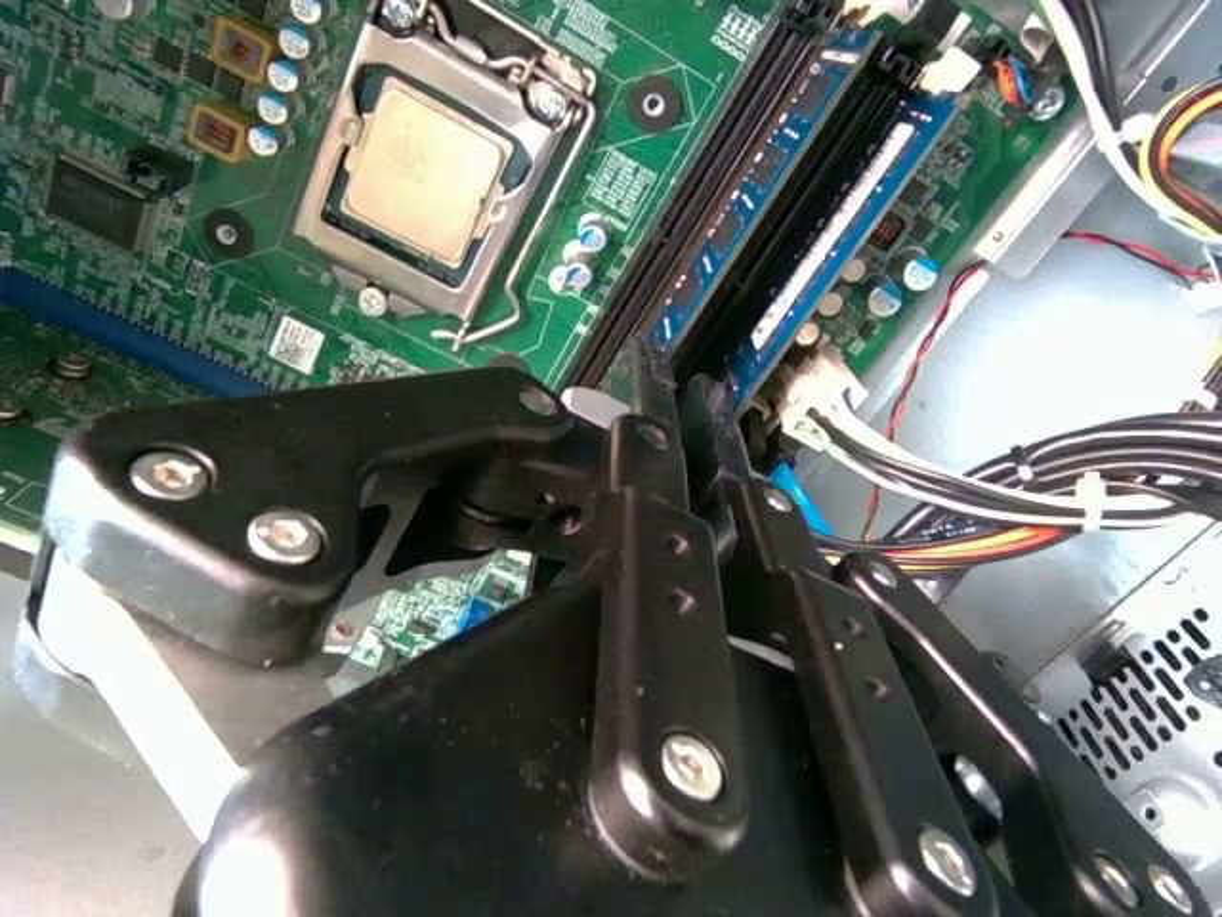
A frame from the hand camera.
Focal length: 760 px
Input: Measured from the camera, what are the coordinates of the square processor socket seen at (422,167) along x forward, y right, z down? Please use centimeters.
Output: [16.7, -4.1, -6.3]
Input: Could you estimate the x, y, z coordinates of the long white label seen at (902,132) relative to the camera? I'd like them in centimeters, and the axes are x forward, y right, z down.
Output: [14.8, 5.8, -6.3]
